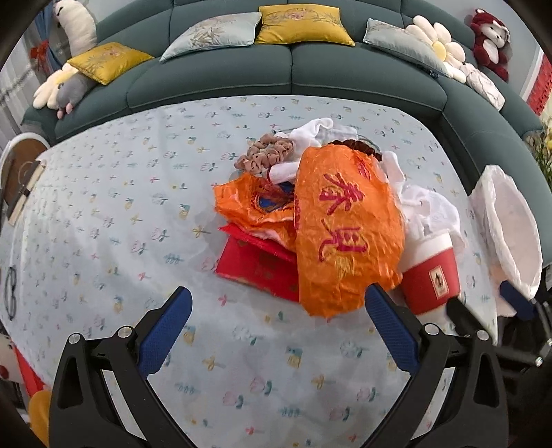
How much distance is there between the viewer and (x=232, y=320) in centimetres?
17.5

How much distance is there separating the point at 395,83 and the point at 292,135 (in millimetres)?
719

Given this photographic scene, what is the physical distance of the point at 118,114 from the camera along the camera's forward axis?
0.659 metres

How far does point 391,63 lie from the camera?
58.9 centimetres

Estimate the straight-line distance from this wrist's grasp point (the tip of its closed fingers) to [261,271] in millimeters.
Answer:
62

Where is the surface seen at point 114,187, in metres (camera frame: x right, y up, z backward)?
(-0.249, 0.056, -0.254)

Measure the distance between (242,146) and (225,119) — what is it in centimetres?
8.4

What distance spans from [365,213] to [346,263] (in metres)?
0.038

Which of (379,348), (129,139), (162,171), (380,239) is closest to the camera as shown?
(380,239)

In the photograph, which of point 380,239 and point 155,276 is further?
point 155,276

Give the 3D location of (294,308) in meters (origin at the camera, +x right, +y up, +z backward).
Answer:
(0.016, -0.075, -0.180)

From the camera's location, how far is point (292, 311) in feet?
0.586

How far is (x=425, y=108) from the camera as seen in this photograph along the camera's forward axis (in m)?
0.635

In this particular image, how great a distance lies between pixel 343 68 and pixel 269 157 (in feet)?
2.200

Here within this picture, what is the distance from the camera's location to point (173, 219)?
22.5 centimetres

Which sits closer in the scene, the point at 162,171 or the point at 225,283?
the point at 225,283

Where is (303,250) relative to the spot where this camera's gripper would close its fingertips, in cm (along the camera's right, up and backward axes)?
(1.9, 1.6, -1.9)

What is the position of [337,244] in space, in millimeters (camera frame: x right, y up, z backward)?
(42, -14, -141)

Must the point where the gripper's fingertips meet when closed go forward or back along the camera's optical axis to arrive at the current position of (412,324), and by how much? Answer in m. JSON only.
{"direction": "back", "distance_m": 0.061}

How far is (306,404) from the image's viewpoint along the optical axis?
135mm

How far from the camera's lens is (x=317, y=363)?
0.154 meters

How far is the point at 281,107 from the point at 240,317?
1.066 ft

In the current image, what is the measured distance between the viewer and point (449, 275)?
148mm

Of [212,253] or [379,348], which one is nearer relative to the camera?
[379,348]

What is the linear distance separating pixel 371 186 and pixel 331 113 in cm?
22.9

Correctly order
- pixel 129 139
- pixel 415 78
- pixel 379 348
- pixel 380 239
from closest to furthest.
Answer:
pixel 380 239 → pixel 379 348 → pixel 129 139 → pixel 415 78

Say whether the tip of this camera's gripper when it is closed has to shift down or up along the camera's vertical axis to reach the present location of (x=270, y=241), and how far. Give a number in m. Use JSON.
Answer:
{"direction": "up", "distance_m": 0.021}
